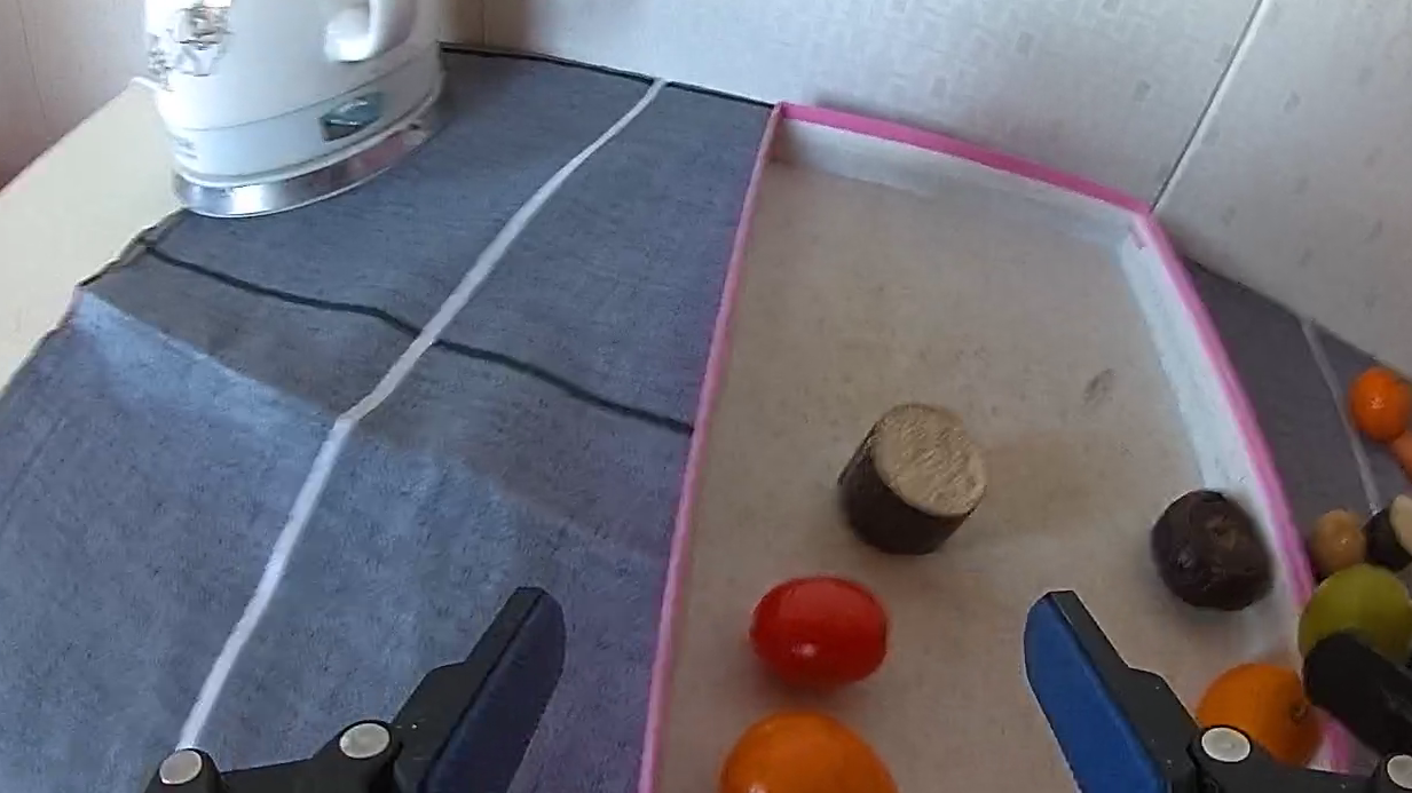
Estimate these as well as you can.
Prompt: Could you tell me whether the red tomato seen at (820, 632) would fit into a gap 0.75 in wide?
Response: no

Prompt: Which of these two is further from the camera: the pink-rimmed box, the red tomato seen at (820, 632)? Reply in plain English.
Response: Of the pink-rimmed box and the red tomato seen at (820, 632), the one farther from the camera is the pink-rimmed box.

